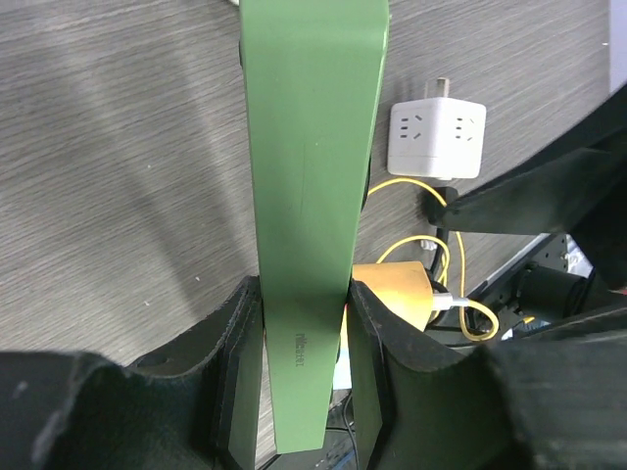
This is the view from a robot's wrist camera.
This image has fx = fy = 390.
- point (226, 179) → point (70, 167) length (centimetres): 8.9
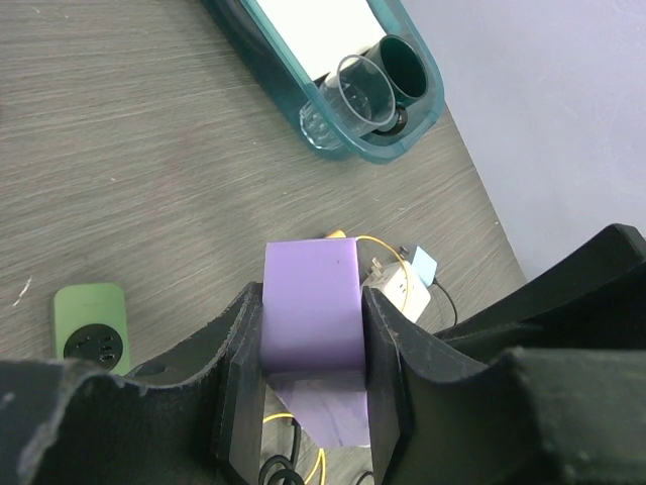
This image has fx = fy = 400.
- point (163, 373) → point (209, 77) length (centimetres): 41.9
